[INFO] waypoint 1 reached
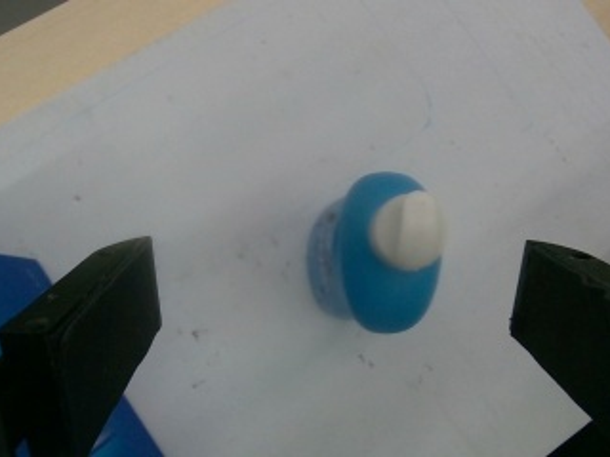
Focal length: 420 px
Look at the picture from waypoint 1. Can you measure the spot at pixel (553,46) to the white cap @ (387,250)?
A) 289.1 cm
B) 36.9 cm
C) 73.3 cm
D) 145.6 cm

B)

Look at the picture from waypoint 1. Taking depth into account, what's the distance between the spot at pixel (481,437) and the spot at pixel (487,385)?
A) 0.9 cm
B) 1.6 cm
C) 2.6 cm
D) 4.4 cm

D)

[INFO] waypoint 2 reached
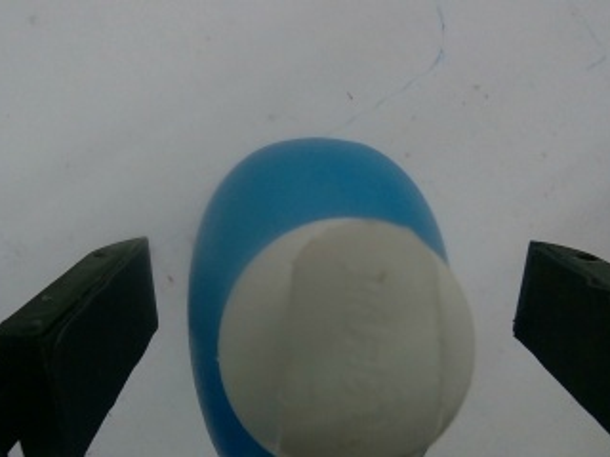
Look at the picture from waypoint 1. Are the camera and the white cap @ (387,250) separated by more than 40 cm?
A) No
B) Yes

A)

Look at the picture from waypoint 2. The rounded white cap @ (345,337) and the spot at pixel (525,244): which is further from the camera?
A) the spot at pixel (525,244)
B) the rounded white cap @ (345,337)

A)

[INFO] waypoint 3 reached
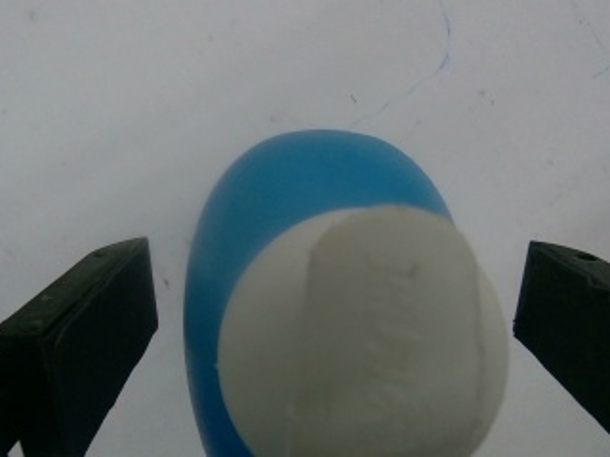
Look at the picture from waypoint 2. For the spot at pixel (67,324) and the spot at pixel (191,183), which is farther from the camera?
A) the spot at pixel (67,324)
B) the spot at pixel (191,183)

B)

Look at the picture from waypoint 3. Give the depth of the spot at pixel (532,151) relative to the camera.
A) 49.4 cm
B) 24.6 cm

B)

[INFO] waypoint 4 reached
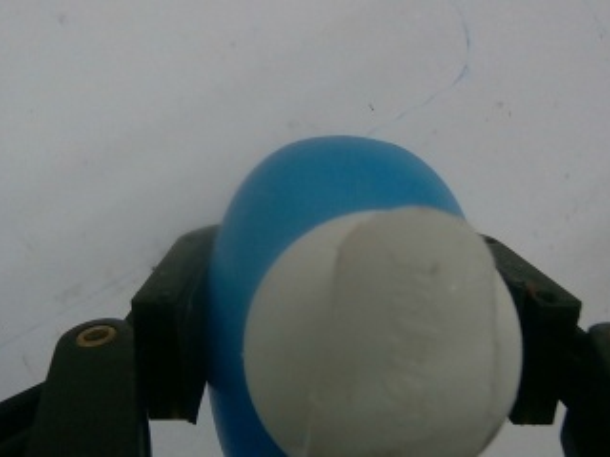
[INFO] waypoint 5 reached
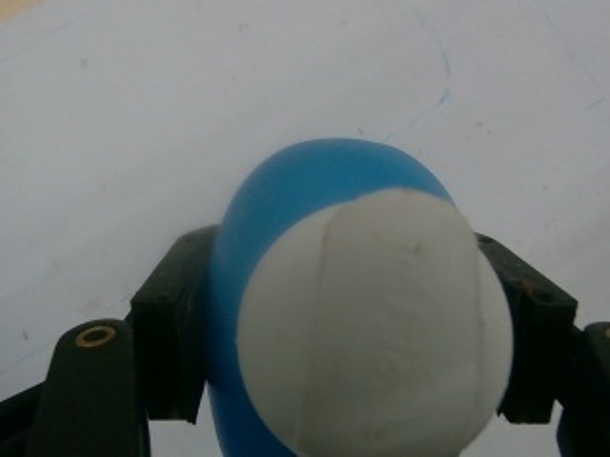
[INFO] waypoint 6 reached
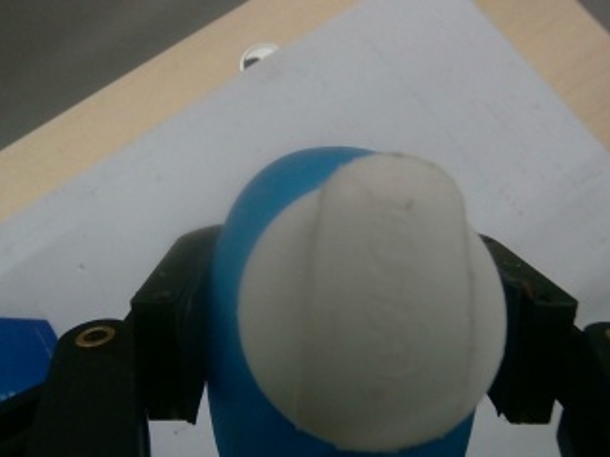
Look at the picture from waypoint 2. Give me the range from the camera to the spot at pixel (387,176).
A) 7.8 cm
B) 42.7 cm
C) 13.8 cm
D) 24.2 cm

D)

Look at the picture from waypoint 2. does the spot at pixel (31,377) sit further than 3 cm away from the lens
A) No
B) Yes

B)

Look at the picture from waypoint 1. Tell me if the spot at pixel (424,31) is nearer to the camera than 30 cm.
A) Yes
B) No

B)

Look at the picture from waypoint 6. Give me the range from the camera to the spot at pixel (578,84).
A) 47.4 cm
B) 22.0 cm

A)

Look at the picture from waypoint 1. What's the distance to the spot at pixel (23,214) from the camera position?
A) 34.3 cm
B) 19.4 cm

A)

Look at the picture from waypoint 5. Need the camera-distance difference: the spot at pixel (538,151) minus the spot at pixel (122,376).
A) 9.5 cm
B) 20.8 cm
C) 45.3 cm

B)

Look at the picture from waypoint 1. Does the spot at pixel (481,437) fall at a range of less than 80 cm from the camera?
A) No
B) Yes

B)

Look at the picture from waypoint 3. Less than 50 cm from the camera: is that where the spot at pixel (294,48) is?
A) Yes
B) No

A)

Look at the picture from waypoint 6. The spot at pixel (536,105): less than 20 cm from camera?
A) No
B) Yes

A)

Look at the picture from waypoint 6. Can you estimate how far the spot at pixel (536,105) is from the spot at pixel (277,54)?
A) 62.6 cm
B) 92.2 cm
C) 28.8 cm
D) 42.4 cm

C)

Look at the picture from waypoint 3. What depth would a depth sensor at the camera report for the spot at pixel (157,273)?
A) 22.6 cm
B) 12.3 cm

A)

